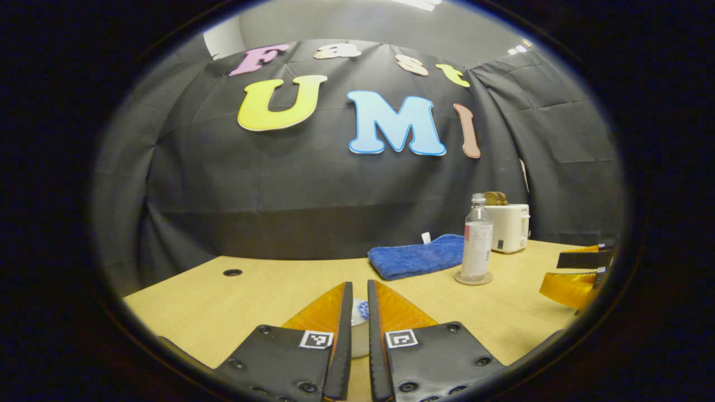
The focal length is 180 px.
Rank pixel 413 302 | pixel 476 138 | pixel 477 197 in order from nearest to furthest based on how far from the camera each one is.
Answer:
pixel 413 302
pixel 477 197
pixel 476 138

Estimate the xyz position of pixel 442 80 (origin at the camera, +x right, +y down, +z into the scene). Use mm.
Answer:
(480, -796, 675)

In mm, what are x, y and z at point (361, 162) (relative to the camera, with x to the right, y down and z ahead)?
(15, -164, 584)

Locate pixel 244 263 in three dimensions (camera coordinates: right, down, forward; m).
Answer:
(-0.362, 0.212, 0.461)

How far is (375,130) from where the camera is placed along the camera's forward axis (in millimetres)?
597

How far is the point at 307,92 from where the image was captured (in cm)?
55.3

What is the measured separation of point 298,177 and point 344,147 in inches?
7.51

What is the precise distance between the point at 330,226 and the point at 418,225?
30.9 centimetres

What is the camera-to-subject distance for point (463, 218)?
649mm

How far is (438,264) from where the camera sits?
0.412 meters

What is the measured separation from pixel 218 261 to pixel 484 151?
124.5 cm

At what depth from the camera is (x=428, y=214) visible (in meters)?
0.619

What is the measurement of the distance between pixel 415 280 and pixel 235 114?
2.888 feet

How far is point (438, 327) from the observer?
0.061m

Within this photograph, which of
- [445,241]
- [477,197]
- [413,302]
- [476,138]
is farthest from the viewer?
[476,138]

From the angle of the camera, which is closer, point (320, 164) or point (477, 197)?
point (477, 197)

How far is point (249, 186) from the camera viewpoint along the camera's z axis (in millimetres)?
513

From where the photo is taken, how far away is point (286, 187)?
1.764 feet

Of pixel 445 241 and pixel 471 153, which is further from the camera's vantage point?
pixel 471 153

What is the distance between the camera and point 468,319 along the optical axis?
0.180 metres

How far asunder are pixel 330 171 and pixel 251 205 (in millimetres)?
296

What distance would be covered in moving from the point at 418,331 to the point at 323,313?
0.187 ft

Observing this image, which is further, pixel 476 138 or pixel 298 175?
pixel 476 138
